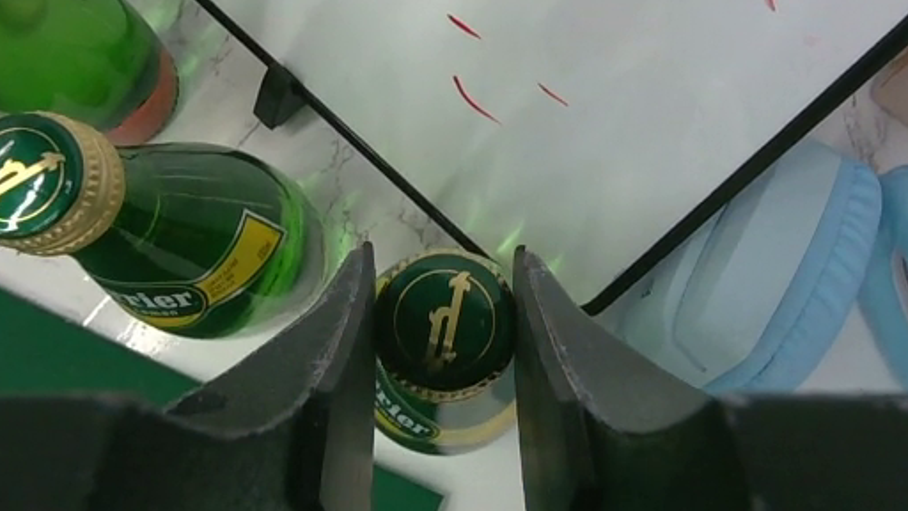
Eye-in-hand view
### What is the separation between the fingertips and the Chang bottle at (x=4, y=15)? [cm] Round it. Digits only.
18

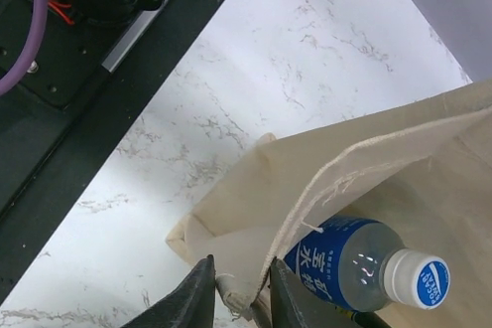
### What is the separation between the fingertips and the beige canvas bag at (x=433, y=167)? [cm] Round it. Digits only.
17

